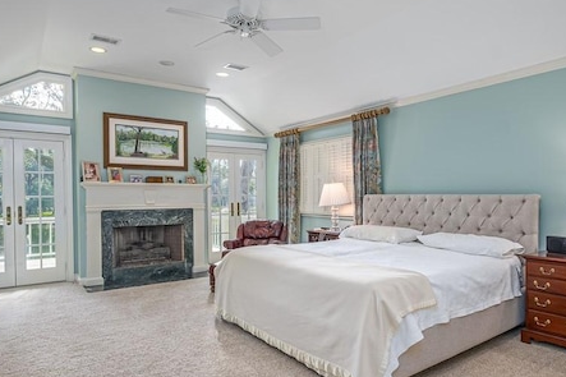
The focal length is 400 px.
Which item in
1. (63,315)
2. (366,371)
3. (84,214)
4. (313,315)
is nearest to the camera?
(366,371)

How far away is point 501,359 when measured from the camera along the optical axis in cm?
298

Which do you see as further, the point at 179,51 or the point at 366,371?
the point at 179,51

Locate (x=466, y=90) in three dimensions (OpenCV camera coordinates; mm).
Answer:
(2080, -1106, 4537)

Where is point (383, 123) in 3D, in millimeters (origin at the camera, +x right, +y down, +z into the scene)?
(1393, -891, 5530)

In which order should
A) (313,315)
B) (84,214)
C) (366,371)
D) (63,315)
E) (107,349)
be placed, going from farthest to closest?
(84,214)
(63,315)
(107,349)
(313,315)
(366,371)

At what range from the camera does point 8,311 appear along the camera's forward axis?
432 centimetres

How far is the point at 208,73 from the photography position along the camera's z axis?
18.9ft

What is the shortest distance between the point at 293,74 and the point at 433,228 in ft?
9.22

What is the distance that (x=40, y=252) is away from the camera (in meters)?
5.59

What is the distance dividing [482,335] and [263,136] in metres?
5.50

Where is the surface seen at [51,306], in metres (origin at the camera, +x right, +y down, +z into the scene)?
(-2.62, 1.34, 4.53)

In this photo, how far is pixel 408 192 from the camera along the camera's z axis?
521 cm

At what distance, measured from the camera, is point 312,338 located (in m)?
2.76

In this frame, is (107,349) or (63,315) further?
(63,315)

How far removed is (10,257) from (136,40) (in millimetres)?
3384

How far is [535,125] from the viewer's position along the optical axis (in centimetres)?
393

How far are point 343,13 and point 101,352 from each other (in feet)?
12.1

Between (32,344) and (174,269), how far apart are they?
8.77 ft

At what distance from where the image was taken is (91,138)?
5617 millimetres

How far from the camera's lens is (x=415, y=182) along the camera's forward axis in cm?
512

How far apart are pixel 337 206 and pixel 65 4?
4.11 m
